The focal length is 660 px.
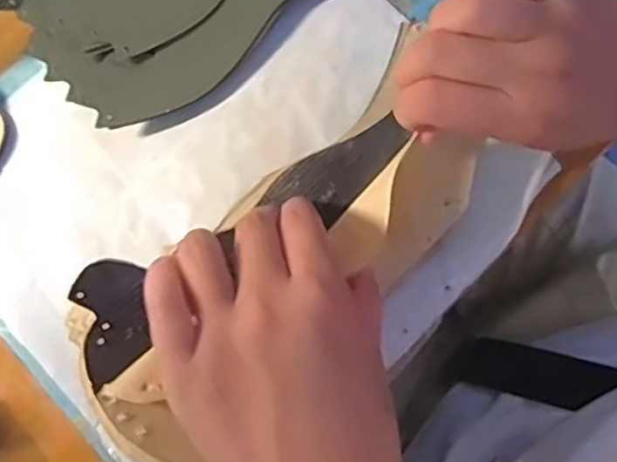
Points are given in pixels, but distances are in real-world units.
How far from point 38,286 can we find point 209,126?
0.124m

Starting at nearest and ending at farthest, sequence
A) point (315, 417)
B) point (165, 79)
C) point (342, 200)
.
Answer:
point (315, 417) < point (342, 200) < point (165, 79)

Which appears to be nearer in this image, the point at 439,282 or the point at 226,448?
the point at 226,448

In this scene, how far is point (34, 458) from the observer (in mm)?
357

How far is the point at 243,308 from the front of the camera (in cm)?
24.6

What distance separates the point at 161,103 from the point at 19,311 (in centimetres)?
13.4

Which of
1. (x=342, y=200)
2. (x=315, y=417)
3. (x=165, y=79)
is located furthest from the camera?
(x=165, y=79)

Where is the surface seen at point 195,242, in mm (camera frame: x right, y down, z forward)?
(-43, 4, 256)

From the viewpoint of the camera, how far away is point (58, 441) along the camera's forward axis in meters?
0.358

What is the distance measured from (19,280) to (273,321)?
0.185 metres

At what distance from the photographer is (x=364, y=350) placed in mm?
255

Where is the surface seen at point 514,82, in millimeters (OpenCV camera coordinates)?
(83, -60, 256)

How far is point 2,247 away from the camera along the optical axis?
36.8 centimetres

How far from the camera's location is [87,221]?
14.41 inches

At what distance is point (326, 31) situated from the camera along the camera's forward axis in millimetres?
370

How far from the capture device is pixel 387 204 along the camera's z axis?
0.301 metres

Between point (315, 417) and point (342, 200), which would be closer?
point (315, 417)

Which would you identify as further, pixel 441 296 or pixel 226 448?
pixel 441 296

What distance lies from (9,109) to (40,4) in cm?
7.2

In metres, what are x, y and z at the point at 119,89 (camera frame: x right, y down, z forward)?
(-0.102, -0.078, 0.355)

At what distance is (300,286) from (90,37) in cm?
19.4

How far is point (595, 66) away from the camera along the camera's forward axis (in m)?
0.259

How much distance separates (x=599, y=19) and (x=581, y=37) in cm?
1.3
